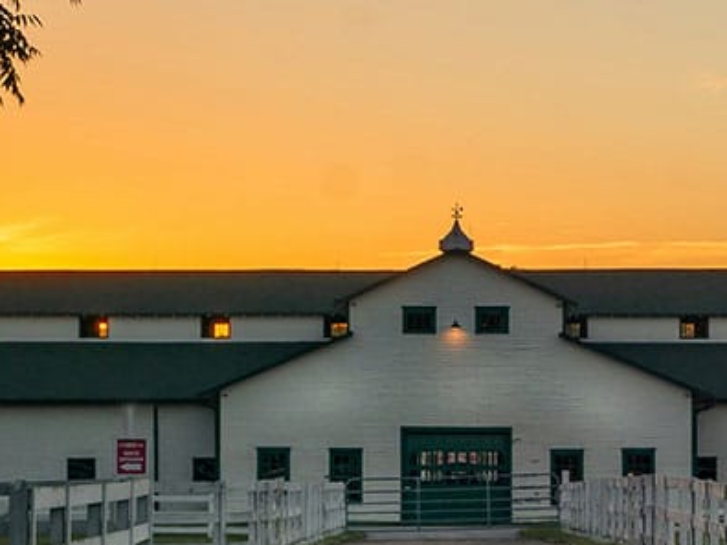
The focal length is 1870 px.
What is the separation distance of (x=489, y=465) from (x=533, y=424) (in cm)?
175

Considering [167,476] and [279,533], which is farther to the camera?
[167,476]

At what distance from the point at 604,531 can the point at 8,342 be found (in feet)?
97.3

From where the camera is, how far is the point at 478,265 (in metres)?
54.3

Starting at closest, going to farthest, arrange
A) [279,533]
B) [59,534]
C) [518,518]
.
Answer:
1. [59,534]
2. [279,533]
3. [518,518]

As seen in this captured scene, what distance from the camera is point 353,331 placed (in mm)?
54317

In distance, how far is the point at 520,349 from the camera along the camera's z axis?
53918 mm

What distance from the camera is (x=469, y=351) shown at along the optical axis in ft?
177

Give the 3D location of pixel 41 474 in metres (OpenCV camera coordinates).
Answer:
(-9.58, 6.02, 55.90)

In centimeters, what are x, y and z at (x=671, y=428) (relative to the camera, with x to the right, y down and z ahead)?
(883, 448, 5315)

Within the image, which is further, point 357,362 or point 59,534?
point 357,362

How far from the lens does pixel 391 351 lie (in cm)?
5401

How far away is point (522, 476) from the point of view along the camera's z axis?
5305 centimetres

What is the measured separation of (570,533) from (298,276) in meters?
24.9

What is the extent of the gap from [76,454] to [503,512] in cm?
1298

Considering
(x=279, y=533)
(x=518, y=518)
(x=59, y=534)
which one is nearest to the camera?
(x=59, y=534)

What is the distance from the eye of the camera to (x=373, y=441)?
176 ft

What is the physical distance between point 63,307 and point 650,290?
19.4 meters

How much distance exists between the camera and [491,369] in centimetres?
5396

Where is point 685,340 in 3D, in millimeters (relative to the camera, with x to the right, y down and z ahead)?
(10494, 2206, 60351)

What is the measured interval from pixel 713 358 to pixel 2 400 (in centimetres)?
2202

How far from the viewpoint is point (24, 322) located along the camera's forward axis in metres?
60.6
